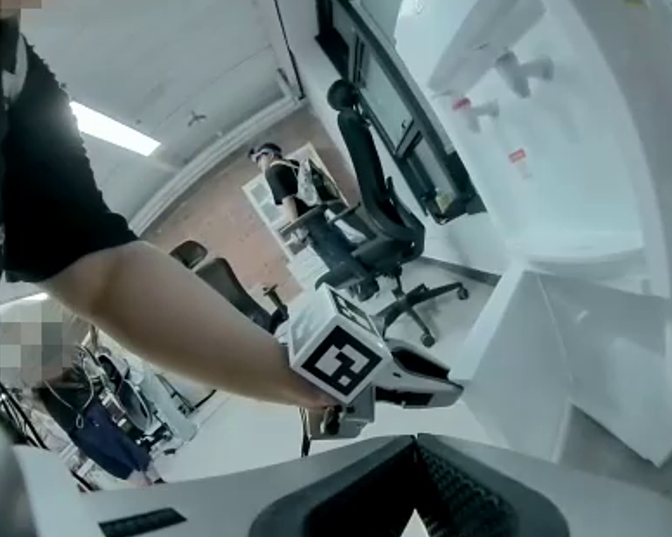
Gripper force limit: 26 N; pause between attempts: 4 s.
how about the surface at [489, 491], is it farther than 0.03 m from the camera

Yes.

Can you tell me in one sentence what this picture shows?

A tilted wide-angle view of a room shows someone's arm reaching across beside a device topped with a white marker cube, with black office chairs and another person in the background.

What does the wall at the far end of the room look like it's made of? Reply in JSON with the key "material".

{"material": "brick"}

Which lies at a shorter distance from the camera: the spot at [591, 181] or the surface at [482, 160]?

From the camera's viewpoint, the closer of the spot at [591, 181] and the surface at [482, 160] is the spot at [591, 181].

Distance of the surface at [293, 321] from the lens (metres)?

The camera depth at the surface at [293, 321] is 0.269 m.

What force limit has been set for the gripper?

26 N

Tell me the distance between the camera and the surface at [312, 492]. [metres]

The image puts the surface at [312, 492] at a depth of 0.059 m.

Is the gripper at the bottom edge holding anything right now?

No, nothing visible

